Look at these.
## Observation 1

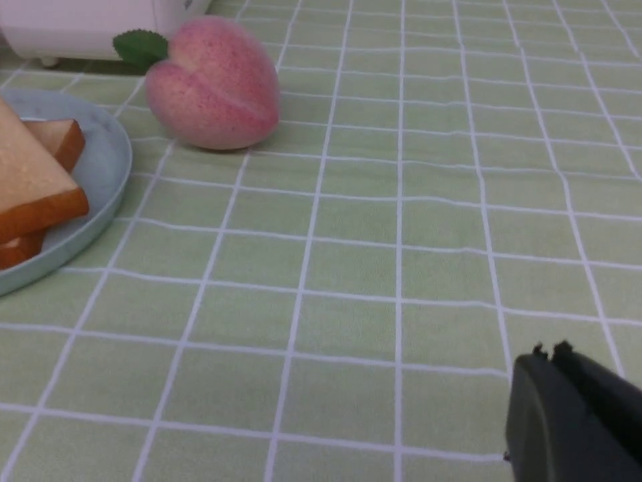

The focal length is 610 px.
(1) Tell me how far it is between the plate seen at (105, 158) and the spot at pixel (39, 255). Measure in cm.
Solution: ~9.7 cm
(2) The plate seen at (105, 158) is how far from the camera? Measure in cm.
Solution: ~36.0 cm
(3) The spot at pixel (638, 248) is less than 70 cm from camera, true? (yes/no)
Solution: Yes
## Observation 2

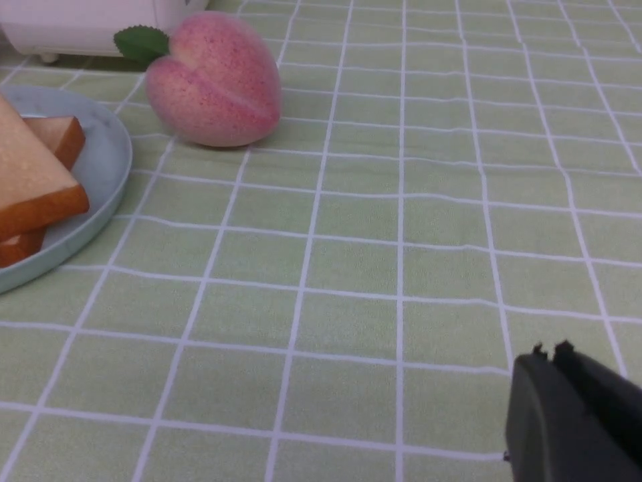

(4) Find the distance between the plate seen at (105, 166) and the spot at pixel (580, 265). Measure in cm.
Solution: ~26.6 cm
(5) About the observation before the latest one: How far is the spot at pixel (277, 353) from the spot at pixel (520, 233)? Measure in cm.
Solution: ~15.0 cm
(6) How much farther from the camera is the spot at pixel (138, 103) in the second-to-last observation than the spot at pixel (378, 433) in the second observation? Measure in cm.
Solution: 18.9 cm
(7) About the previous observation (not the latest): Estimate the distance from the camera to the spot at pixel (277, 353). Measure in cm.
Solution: ~26.5 cm
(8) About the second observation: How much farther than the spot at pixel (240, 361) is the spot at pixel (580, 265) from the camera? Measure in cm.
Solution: ~4.6 cm
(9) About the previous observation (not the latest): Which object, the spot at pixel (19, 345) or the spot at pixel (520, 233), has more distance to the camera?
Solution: The spot at pixel (520, 233)
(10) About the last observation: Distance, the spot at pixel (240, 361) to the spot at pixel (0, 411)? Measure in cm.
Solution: ~9.7 cm
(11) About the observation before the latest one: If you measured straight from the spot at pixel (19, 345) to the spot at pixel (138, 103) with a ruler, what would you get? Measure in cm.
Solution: ~21.2 cm
